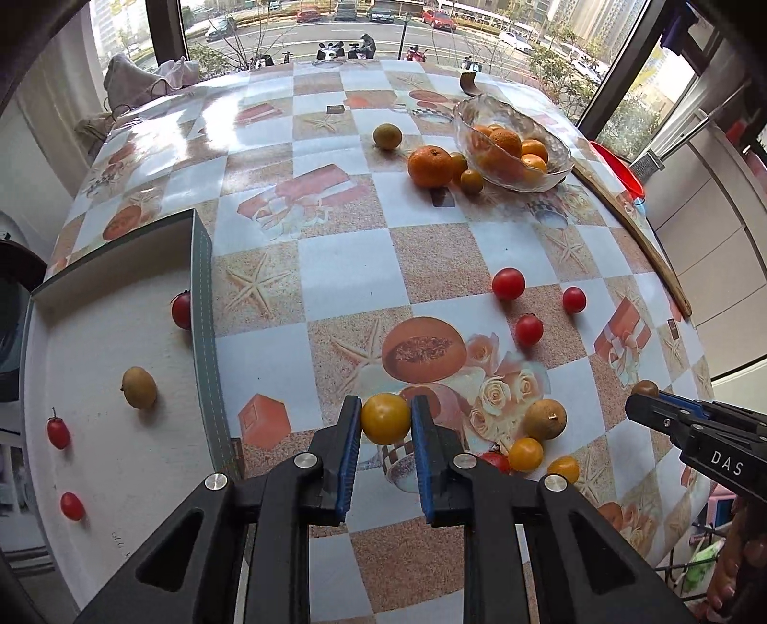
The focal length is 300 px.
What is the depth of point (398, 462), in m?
0.154
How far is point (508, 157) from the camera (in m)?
0.196
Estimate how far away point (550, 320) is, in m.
0.200
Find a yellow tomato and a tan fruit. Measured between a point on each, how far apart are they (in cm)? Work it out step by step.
Yellow tomato: at (384, 418), depth ≈ 11.0 cm
Tan fruit: at (139, 386), depth ≈ 12.3 cm
Offset in the image plane ≈ 14.0 cm
Depth offset = 12.3 - 11.0 = 1.3 cm
Distance = sqrt(offset in the image plane^2 + depth offset^2) = sqrt(14.0^2 + 1.3^2) = 14.1 cm
